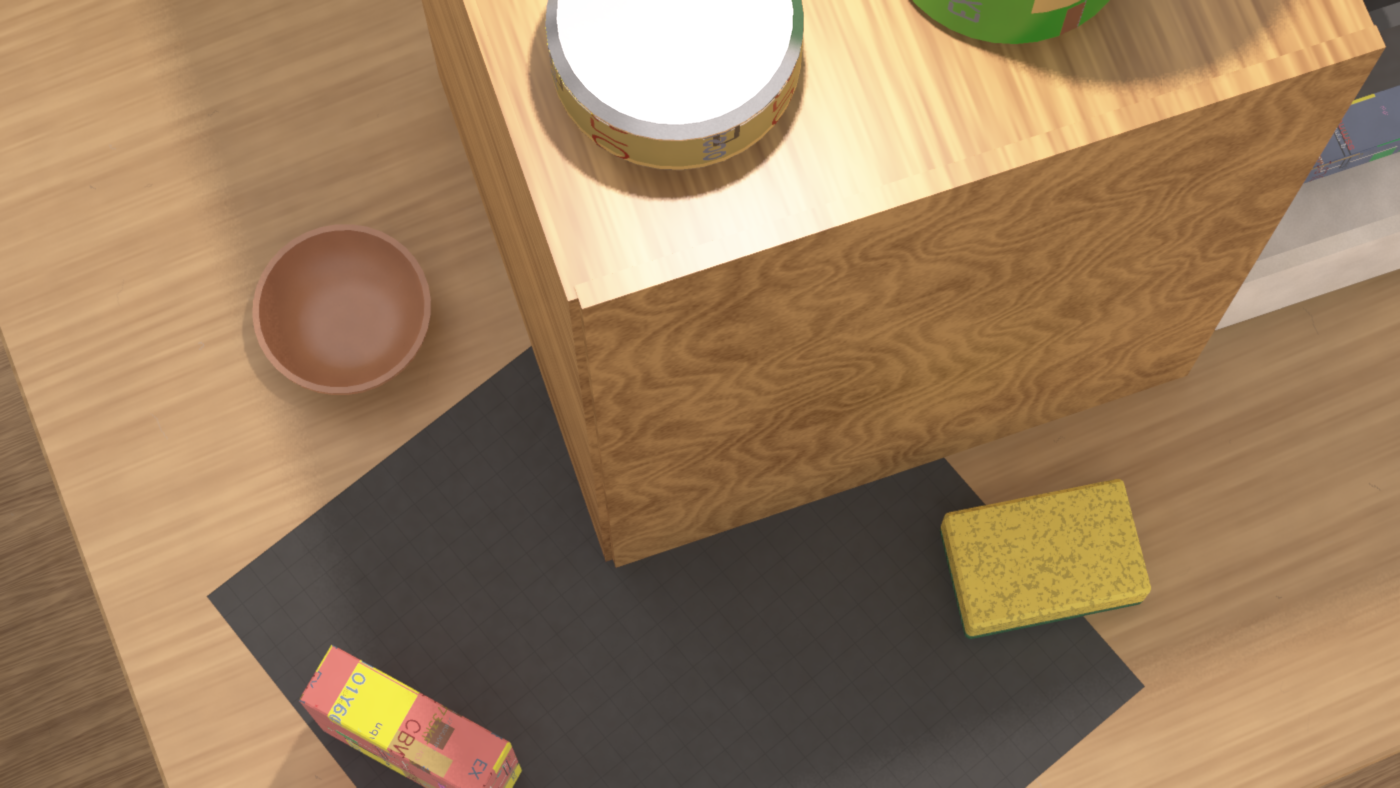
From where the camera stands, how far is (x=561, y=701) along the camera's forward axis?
1230 mm

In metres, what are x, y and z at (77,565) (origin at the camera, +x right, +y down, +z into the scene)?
(-0.472, 0.130, 2.029)

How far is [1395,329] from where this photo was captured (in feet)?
4.207

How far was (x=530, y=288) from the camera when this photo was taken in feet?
3.632

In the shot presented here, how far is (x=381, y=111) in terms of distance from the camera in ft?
4.310

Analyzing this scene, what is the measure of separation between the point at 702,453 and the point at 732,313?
6.87 inches

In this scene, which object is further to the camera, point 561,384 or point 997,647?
point 997,647

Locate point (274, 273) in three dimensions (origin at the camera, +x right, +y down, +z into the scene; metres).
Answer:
(-0.202, -0.057, 1.267)

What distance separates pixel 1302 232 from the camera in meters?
1.284

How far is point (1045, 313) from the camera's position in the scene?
108.3cm

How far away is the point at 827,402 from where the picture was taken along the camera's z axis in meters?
1.098

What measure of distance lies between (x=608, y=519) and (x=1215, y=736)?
11.83 inches

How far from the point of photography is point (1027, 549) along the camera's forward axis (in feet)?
4.014

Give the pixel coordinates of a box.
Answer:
(405, 727)

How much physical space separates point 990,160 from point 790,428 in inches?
9.72

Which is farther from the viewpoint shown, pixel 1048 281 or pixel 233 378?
pixel 233 378

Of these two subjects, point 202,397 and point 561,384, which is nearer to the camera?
point 561,384

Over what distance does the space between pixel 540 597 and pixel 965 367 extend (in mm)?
247
